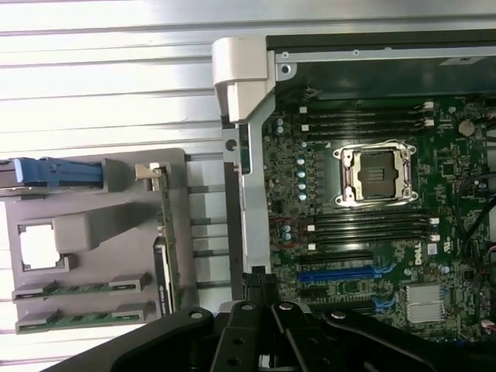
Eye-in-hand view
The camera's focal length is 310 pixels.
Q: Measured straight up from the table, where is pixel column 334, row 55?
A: Approximately 6.4 inches.
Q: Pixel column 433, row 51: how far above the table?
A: Approximately 6.3 inches.
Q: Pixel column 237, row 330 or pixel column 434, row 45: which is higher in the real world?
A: Pixel column 237, row 330.
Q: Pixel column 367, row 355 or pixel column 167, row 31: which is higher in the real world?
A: Pixel column 367, row 355.
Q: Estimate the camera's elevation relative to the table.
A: Approximately 14.6 inches.
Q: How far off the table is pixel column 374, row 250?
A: Approximately 0.0 inches.
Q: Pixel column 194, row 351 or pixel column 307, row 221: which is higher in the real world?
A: Pixel column 194, row 351.
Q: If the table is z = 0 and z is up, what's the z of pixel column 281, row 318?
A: Approximately 10.7 inches.
